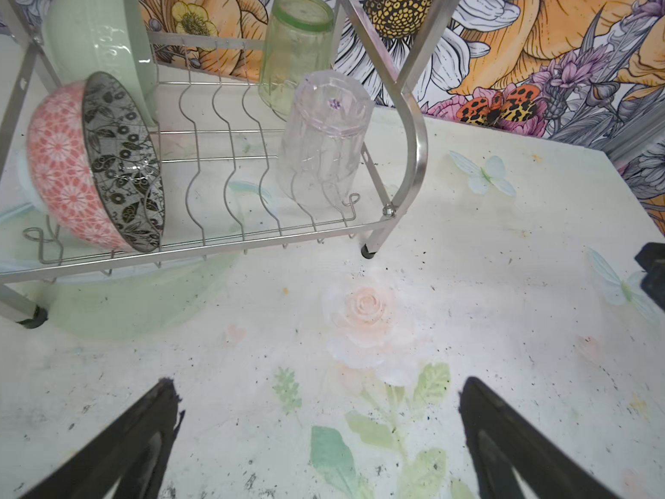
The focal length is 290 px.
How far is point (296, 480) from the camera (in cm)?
22.3
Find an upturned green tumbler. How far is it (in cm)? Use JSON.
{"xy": [296, 43], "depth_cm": 28.7}
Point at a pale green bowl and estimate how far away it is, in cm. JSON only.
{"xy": [98, 38], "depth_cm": 21.2}
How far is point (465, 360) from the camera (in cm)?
30.2
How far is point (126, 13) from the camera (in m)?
0.217
